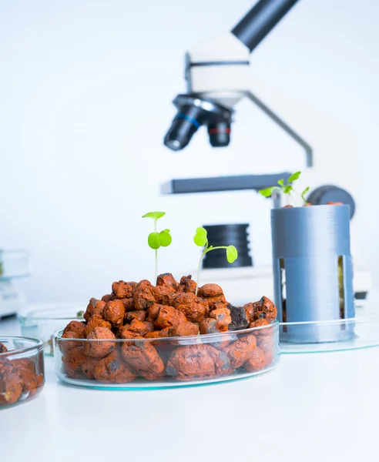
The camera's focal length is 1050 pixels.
Prompt: Measure the width of the metal cylinder container from the image. [m] Answer in JSON.
Response: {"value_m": 0.041}

Prompt: How long is the metal cylinder container, as best you can tell? [m] Answer in JSON.
Response: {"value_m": 0.072}

Prompt: Any idea how wide the small green sprout located at (158, 236) is? [m] Answer in JSON.
Response: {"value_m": 0.011}

Prompt: Is the microscope focus knob bigger than the clear glass bowl located at (166, 359), or the other way around? Answer in JSON.
Response: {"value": "clear glass bowl"}

Prompt: Please, the length of the small green sprout located at (158, 236)? [m] Answer in JSON.
Response: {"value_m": 0.032}

Prompt: Seen from the camera, which is farther off, the clear glass bowl located at (166, 359) or the microscope focus knob? Answer in JSON.
Response: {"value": "microscope focus knob"}

